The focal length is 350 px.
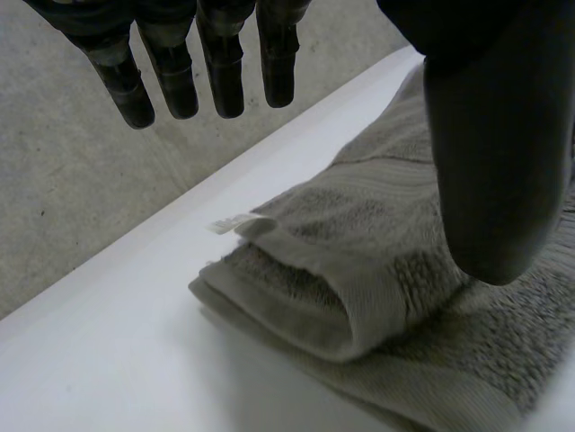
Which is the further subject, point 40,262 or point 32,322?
point 40,262

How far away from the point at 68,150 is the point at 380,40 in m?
0.754

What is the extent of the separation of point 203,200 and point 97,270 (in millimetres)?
184

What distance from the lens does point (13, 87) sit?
511mm

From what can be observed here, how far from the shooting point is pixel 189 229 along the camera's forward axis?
18.37 inches

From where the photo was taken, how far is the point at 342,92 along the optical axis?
77.5 centimetres

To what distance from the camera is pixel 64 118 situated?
1.799 feet

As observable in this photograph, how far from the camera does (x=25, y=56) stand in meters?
0.515

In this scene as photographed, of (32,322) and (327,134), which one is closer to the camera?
(32,322)

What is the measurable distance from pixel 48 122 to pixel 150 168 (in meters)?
0.163

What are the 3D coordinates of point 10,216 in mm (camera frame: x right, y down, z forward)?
(-417, -4, 524)

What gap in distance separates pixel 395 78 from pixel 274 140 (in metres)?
0.257

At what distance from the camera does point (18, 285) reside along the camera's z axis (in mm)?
539

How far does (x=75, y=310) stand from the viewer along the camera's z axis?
1.354 feet

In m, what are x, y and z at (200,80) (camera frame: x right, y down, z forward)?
(-0.164, -0.258, 0.656)

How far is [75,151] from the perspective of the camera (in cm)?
56.1

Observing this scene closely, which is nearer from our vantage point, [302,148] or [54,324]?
[54,324]
